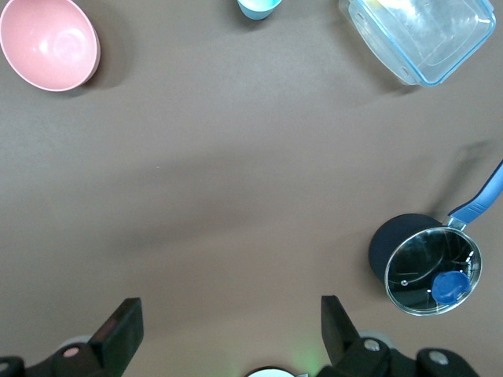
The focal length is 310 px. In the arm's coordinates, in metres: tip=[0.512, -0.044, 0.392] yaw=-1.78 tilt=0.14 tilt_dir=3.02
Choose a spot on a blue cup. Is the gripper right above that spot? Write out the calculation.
Blue cup: pixel (257, 12)
Going straight down, the gripper lands at: (242, 167)
Gap right in the picture ≈ 0.028 m
Gap up in the picture ≈ 0.240 m
Picture right, in the arm's axes = (cos(yaw), sin(yaw)) = (cos(-1.78), sin(-1.78)) = (-0.208, -0.978)
Picture up, in the arm's axes = (-sin(yaw), cos(yaw)) = (0.978, -0.208)
Move = gap right × picture right + gap up × picture up = 0.028 × (-0.208, -0.978) + 0.240 × (0.978, -0.208) = (0.229, -0.077) m
Target = tip + move = (0.512, -0.044) + (0.229, -0.077) = (0.741, -0.121) m
Distance to move = √(0.229² + (-0.077)²) = 0.242 m
Lined up (within 0.02 m)? 0.242 ≥ 0.02, so no
